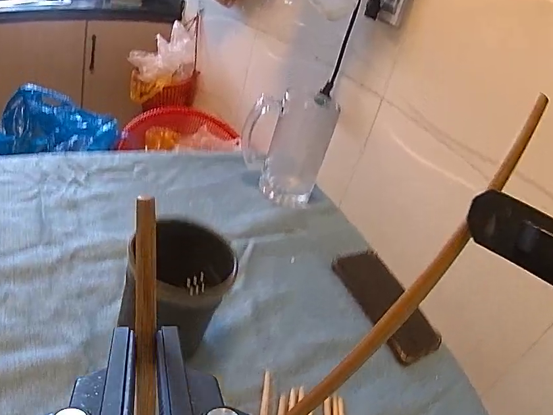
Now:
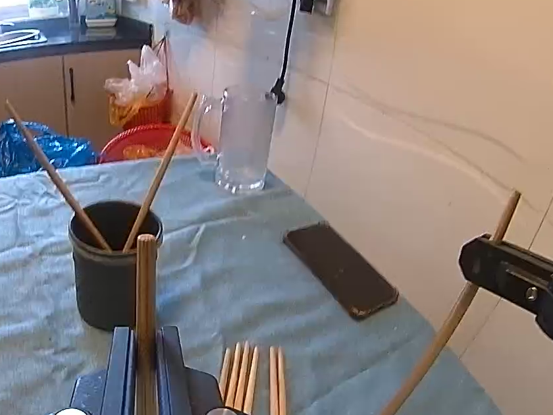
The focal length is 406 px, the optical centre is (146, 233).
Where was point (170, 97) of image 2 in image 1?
[196, 78]
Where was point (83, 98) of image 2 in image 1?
[102, 68]
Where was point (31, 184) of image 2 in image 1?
[56, 168]
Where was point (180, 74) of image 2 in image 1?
[210, 57]
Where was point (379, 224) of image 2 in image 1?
[416, 254]
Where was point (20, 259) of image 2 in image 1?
[47, 263]
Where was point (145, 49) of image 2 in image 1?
[176, 25]
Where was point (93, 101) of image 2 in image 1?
[112, 73]
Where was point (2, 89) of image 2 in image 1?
[18, 50]
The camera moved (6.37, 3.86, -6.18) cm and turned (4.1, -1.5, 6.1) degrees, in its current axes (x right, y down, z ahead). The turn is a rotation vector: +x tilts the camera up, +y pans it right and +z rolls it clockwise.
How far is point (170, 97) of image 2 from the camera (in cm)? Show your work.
Match in image 1: (196, 78)
Lens distortion: too large to triangulate
Estimated depth ≈ 133.9 cm
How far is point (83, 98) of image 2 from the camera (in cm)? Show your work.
Match in image 1: (102, 68)
Lens distortion: too large to triangulate
Estimated depth ≈ 146.7 cm
